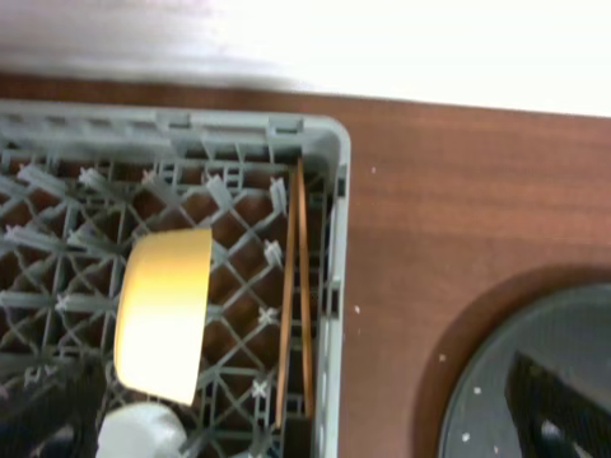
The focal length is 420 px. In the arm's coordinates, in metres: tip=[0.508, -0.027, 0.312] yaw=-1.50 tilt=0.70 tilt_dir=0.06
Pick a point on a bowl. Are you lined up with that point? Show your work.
Bowl: at (163, 312)
Spot straight below the gripper: (303, 344)
Gap right in the image ~ -0.083 m
Gap up in the image ~ 0.020 m
Image right, in the arm's axes = (cos(yaw), sin(yaw)) = (cos(-1.50), sin(-1.50)) = (0.071, -0.997)
Image up, in the arm's axes = (-sin(yaw), cos(yaw)) = (0.997, 0.071)
Move = gap right * image right + gap up * image up = -0.083 * (0.071, -0.997) + 0.020 * (0.997, 0.071) = (0.014, 0.084) m
Target = tip + move = (0.508, -0.027) + (0.014, 0.084) = (0.522, 0.057) m
Length of the move = sqrt(0.014**2 + 0.084**2) = 0.085 m
Lined up (within 0.02 m)? 0.085 >= 0.02, so no
